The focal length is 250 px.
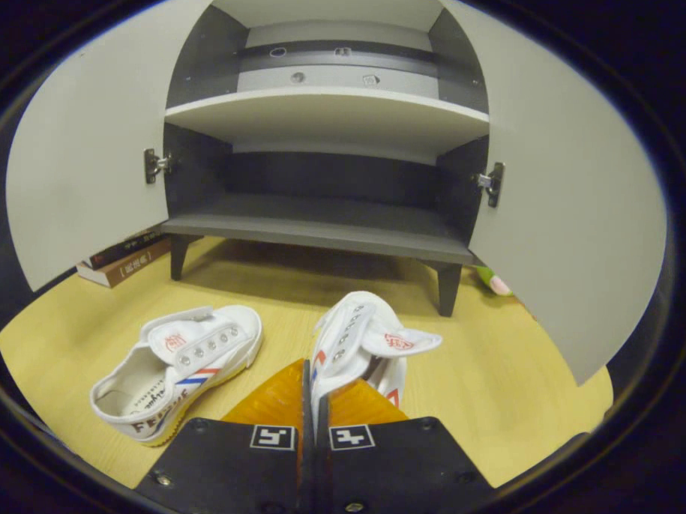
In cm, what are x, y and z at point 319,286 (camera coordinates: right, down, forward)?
(-3.8, 5.4, 37.9)

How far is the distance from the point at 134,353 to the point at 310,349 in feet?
0.622

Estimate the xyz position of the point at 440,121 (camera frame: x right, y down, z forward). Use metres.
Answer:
(0.136, -0.203, 0.249)

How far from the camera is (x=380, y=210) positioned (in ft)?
1.381

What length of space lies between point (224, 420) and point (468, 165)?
418mm

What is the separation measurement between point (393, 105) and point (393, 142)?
184mm

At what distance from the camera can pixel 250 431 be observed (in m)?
0.057

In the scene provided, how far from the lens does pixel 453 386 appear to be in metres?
0.214

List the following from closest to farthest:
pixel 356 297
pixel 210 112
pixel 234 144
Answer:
pixel 356 297
pixel 210 112
pixel 234 144

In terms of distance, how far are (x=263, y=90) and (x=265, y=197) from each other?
271 millimetres

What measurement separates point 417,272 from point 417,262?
0.049 metres

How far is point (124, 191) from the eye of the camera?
19.4 centimetres

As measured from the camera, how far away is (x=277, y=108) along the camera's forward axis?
0.255 metres

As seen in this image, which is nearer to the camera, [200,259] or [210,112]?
[210,112]

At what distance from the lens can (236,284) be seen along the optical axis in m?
0.354

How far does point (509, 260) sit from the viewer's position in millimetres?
206

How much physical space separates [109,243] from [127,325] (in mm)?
134

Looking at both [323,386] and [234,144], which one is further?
[234,144]

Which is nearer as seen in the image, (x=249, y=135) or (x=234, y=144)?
(x=249, y=135)

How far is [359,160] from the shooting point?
0.476 m

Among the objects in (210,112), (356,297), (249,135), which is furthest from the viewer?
(249,135)

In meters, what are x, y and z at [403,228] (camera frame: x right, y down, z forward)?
(0.088, -0.047, 0.335)

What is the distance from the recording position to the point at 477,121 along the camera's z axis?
0.217 metres
